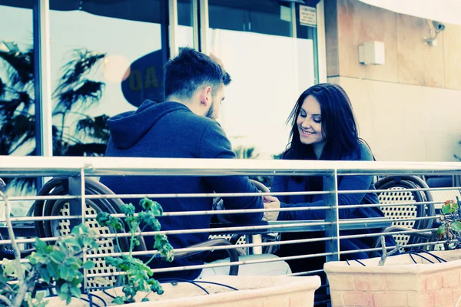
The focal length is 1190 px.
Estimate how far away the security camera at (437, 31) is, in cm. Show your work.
Edge pixels: (439, 22), (429, 45)
True size ≈ 30.0 cm
Apparent size = √((439 − 429)² + (45 − 22)²) = 25 px
Distance from the camera = focal length × true size / apparent size = 1190 × 30.0 / 25 = 1428.0 cm
